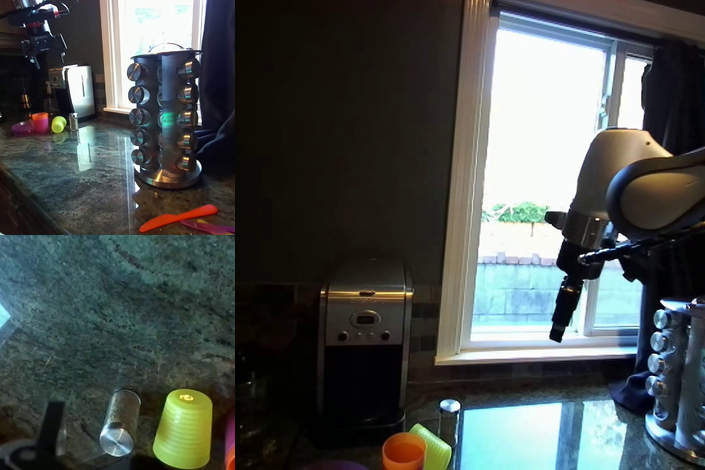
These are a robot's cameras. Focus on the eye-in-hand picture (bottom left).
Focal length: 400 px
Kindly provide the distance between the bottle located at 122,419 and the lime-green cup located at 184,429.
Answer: 79mm
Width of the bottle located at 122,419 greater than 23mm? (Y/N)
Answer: Y
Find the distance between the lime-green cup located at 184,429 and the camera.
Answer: 496mm
